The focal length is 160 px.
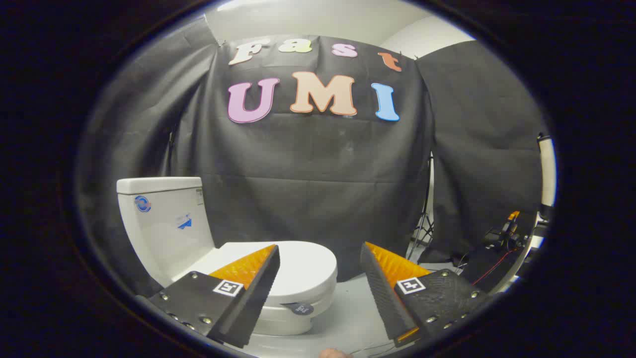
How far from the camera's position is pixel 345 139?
84.9 cm

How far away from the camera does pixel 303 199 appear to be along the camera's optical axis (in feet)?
2.75

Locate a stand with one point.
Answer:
(497, 239)

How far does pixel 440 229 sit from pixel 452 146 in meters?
0.64

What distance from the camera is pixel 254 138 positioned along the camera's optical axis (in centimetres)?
81.6

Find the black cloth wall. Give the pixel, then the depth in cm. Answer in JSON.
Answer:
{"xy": [318, 174], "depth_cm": 84.1}

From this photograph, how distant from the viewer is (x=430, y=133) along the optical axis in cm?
85.5

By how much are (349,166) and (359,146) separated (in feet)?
0.46

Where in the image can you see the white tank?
(164, 219)

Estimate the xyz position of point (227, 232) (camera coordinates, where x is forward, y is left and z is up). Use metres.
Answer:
(0.812, 0.561, -0.323)

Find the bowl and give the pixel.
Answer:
(283,320)

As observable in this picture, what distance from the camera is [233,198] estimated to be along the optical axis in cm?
81.1

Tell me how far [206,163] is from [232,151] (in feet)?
0.62

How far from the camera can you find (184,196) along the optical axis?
402 mm

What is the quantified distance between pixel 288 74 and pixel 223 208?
1003mm

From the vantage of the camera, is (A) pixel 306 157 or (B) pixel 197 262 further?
(A) pixel 306 157

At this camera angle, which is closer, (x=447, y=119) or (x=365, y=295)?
(x=365, y=295)

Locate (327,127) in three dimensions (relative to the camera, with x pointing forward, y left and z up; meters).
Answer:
(0.834, -0.031, 0.363)

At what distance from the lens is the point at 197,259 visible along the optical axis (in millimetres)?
394

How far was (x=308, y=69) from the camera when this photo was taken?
77.3cm

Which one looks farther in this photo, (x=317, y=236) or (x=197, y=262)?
(x=317, y=236)
